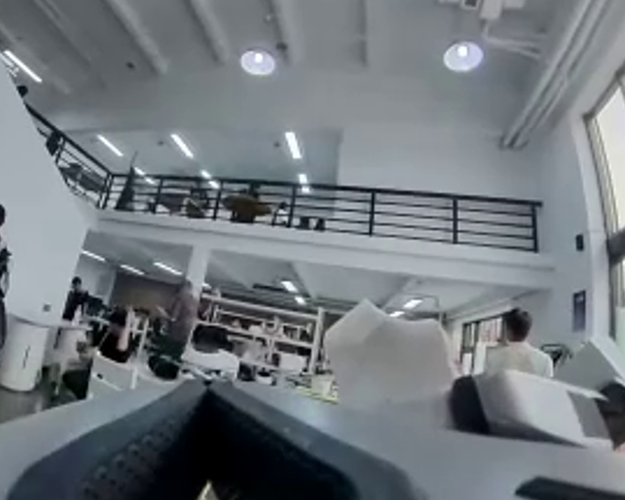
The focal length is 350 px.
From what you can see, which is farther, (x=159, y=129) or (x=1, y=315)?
(x=159, y=129)

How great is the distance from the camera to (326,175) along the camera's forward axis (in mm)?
7958

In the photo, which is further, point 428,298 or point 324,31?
point 428,298

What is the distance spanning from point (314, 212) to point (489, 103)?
133.04 inches

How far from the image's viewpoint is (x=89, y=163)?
548.0 cm

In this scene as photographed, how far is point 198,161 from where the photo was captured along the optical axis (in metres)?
7.68

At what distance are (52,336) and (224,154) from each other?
5511 mm

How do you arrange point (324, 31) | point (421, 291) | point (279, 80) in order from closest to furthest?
point (324, 31)
point (279, 80)
point (421, 291)

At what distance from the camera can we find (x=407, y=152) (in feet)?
18.07

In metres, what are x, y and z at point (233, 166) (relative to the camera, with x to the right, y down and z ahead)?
(-1.759, -1.934, 7.822)

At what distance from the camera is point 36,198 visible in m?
2.73

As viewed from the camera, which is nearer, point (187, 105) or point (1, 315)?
point (1, 315)

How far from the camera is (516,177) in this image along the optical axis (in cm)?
530.5

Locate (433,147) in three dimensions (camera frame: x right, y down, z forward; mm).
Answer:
(1919, -1533, 5494)

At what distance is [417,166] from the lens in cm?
544.1

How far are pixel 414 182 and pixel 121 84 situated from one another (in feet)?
19.48

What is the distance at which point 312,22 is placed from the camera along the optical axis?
16.188 feet

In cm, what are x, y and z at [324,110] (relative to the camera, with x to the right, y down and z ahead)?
(27.0, -230.5, 573.1)

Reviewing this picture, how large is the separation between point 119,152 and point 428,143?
650.3 centimetres

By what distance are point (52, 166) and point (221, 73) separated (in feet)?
13.37

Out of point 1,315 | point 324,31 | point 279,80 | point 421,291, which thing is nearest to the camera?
point 1,315

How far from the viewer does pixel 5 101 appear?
214.5cm

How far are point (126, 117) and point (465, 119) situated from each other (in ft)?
20.09
